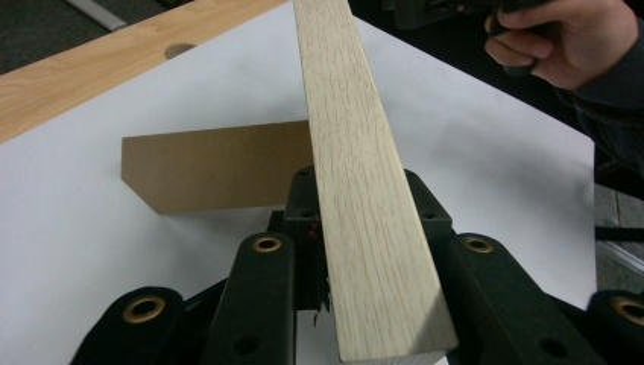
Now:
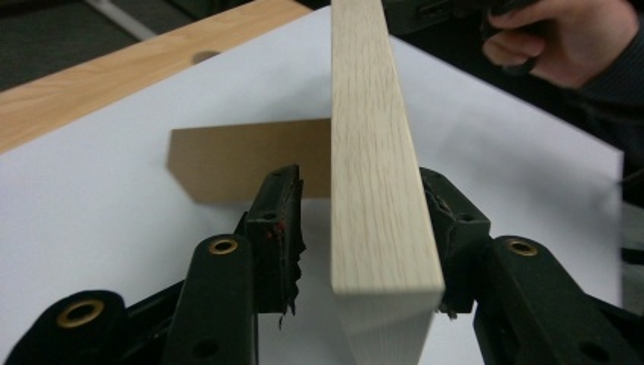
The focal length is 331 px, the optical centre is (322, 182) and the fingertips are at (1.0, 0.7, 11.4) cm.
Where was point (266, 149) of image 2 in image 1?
[233, 156]
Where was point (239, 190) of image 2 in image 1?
[206, 200]
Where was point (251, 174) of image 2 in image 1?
[217, 182]
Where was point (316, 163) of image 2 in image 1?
[287, 169]
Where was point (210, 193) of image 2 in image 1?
[173, 204]
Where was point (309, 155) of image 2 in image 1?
[280, 162]
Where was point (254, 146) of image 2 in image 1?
[219, 153]
